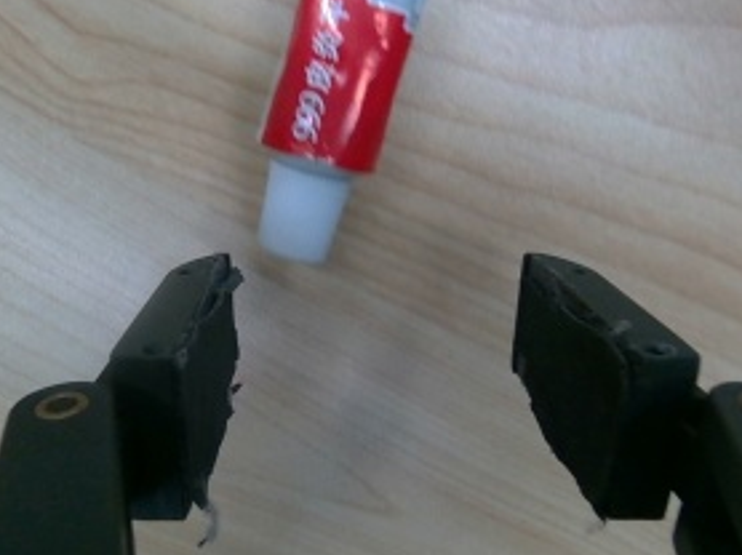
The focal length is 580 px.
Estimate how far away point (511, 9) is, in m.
0.11
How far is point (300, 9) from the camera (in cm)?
9.1
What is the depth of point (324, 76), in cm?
9.2
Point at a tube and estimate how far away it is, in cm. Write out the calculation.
Position in the image: (340, 78)
Opposite edges: (279, 78), (391, 112)
Span in pixels = sqrt((391 - 279)^2 + (112 - 78)^2) = 117 px
Real span ≈ 1.9 cm
Depth = focal length * real span / span in pixels = 580 * 1.9 / 117 = 9.4 cm
